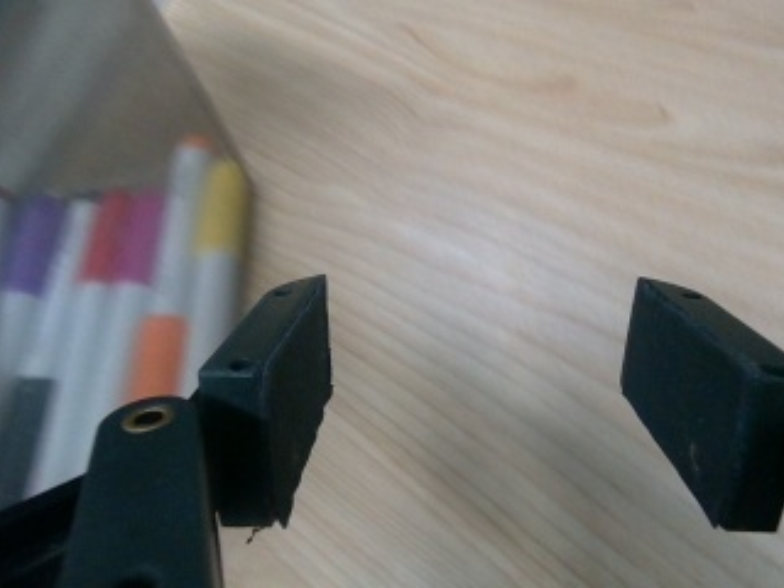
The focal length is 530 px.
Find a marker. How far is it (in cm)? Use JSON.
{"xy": [226, 202], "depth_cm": 21.6}
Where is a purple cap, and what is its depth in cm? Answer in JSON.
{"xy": [37, 224], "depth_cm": 22.2}
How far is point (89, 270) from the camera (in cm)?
21.0
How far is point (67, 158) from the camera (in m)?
0.24
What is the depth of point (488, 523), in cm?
16.0
